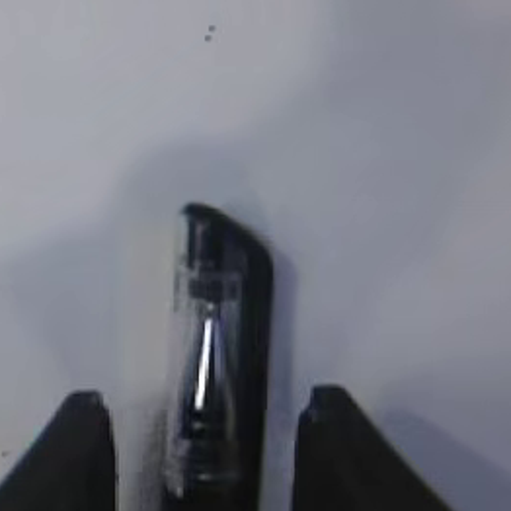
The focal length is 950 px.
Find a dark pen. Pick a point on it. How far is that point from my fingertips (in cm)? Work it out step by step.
Where the fingertips would meet: at (199, 417), depth: about 12.1 cm
Dark pen: at (225, 274), depth: about 12.8 cm
Forward = object depth - fingertip depth = 12.8 - 12.1 = 0.7 cm
Right of the fingertips: about 0.3 cm
Down from the fingertips: about -1.8 cm
Total distance = sqrt(forward^2 + right^2 + down^2) = sqrt(0.7^2 + 0.3^2 + (-1.8)^2) = 2.0 cm
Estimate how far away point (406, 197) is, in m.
0.133
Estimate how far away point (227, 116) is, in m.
0.133
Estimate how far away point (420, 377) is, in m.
0.133
